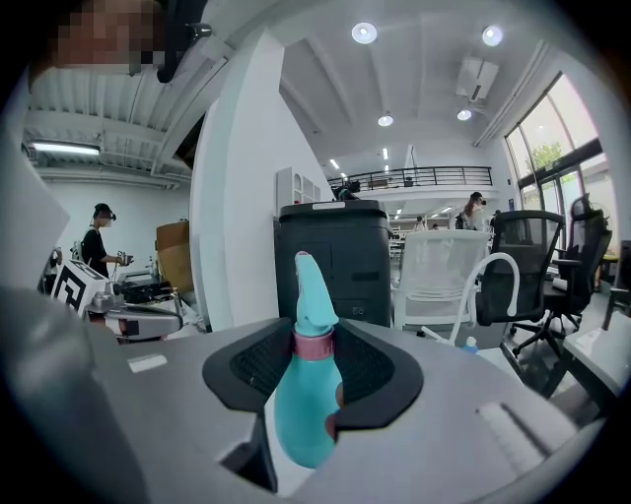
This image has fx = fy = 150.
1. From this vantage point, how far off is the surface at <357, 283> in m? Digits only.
0.62
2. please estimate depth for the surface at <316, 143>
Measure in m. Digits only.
5.50
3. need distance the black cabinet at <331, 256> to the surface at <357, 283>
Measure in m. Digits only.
0.16
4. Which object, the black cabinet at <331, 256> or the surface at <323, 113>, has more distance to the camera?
surface at <323, 113>
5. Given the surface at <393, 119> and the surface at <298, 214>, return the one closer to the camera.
surface at <298, 214>
